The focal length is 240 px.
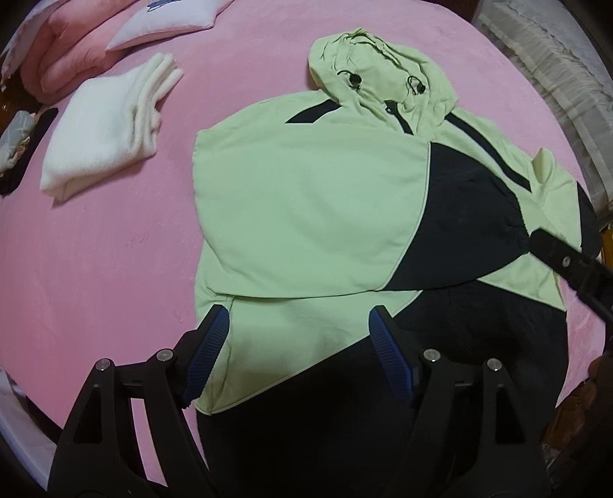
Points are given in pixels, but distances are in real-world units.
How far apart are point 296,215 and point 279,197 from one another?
30mm

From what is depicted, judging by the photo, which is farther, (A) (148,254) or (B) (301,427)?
(A) (148,254)

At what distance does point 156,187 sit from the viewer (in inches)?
11.01

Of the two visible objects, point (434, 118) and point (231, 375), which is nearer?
point (231, 375)

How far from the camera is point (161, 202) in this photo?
272mm

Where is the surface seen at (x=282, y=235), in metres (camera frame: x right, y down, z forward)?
(-0.020, -0.012, 0.246)

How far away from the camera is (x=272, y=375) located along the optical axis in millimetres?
205

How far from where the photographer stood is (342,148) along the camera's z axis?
0.907ft

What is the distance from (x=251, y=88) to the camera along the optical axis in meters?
0.336

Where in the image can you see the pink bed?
(96,268)

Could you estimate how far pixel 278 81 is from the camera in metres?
0.338

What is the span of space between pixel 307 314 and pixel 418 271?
0.416 ft

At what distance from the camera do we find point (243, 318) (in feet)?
0.740

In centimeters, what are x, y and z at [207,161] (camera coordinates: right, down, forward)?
(-12.5, -11.4, 27.9)

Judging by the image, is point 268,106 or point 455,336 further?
point 268,106

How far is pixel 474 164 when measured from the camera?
0.912 ft

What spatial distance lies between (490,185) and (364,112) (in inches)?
8.96

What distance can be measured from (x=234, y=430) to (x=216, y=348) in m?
0.171
